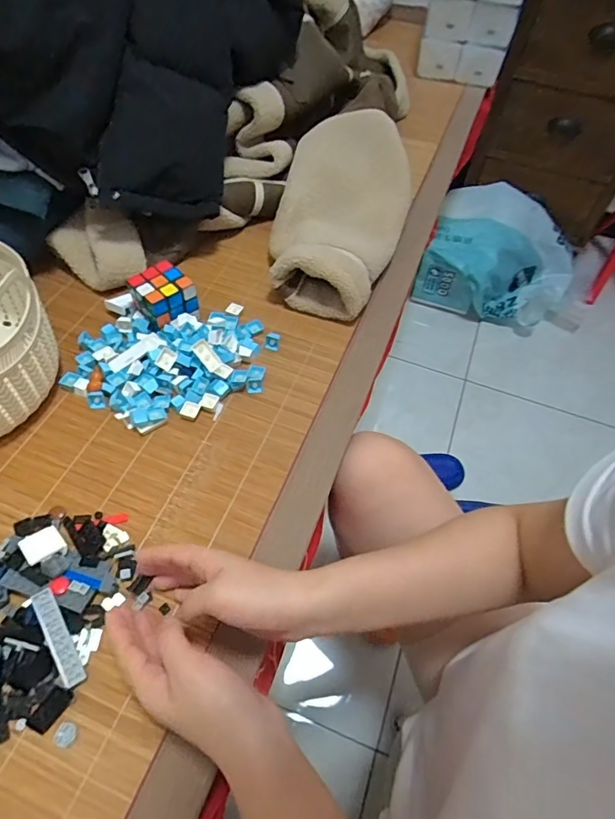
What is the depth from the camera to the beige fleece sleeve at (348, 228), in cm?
68.1
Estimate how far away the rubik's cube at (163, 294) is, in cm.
58.4
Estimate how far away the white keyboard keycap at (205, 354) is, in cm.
54.1
